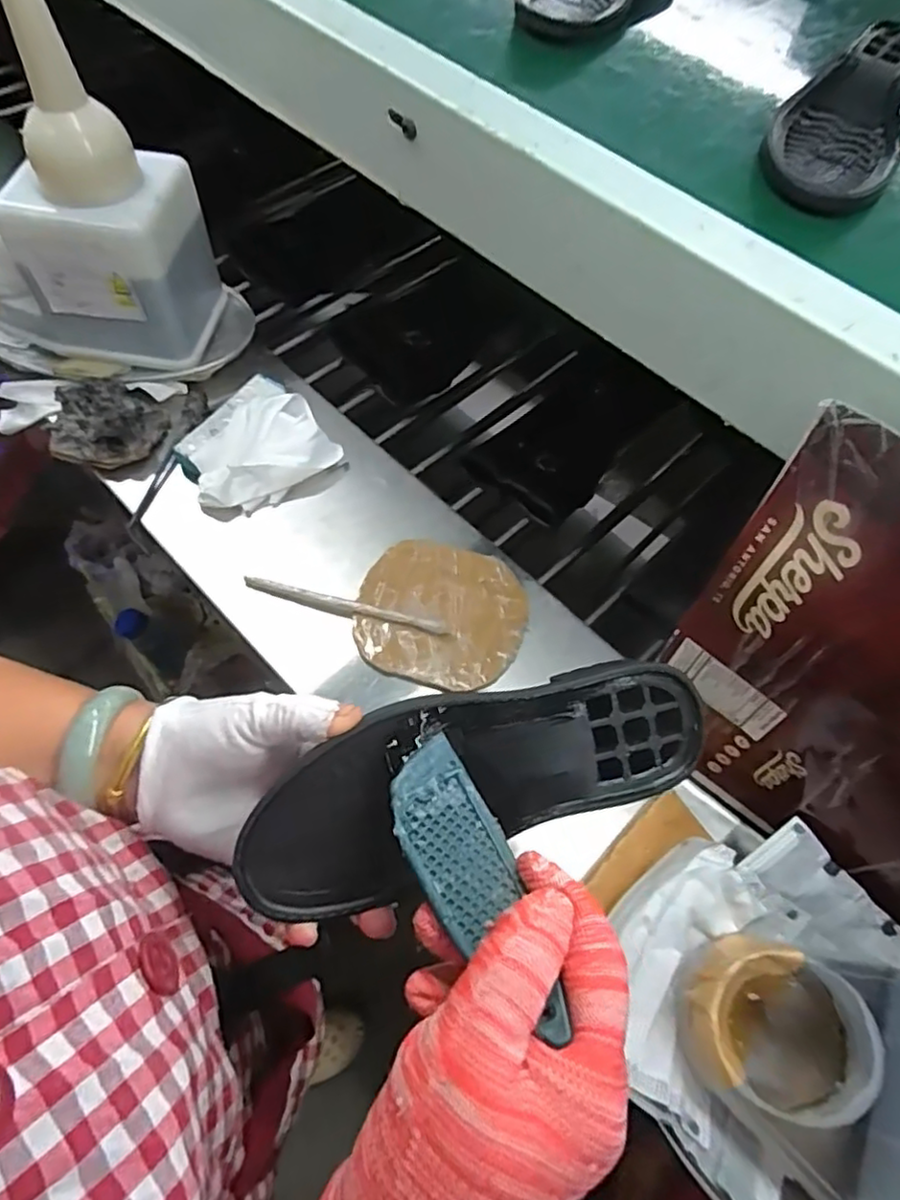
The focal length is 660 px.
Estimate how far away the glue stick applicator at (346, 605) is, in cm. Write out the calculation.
Edges: (245, 583), (449, 633)
Actual size ≈ 19.4 cm
Size in the image = √((449 − 245)² + (633 − 583)²) = 210 px
Depth = focal length × actual size ÷ size in the image = 660 × 19.4 ÷ 210 = 61.0 cm
